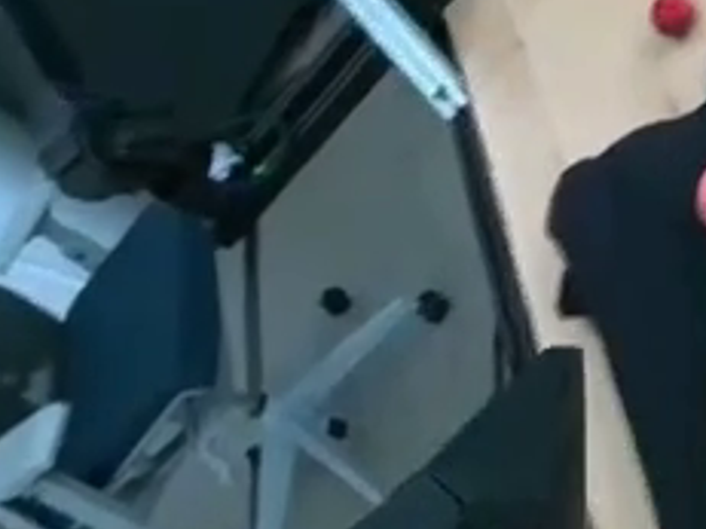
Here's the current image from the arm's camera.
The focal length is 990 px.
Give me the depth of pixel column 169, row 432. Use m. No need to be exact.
1.8
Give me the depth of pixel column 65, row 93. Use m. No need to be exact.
0.7
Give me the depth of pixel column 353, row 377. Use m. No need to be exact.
2.2
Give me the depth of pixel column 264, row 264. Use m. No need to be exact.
2.8
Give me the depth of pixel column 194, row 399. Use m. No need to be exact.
1.7
